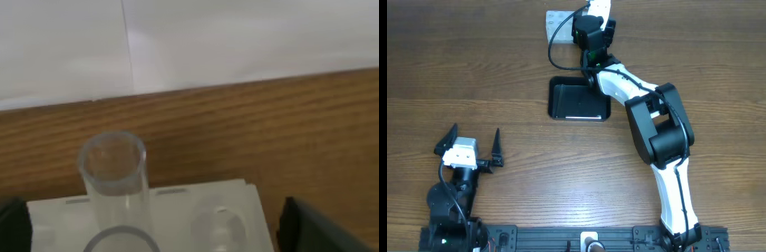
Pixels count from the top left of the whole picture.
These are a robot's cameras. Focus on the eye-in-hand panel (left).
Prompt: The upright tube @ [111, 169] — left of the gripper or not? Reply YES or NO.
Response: YES.

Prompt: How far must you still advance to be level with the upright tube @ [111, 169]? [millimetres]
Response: The upright tube @ [111, 169] is 112 mm ahead.

